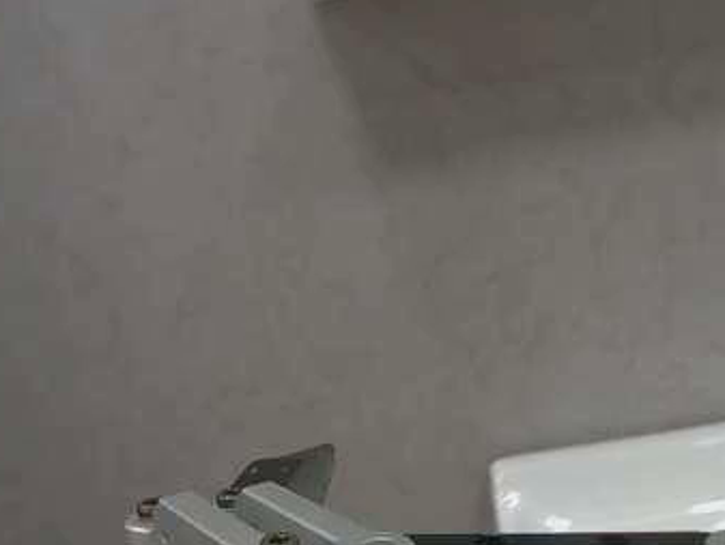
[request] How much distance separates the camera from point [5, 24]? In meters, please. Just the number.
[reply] 0.624
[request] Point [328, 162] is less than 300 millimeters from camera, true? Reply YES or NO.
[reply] NO
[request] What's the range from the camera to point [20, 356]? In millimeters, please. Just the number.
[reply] 689
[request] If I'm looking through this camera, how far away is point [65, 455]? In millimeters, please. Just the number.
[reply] 708
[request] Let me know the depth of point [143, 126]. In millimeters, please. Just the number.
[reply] 632
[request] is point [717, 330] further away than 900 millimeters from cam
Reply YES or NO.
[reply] NO
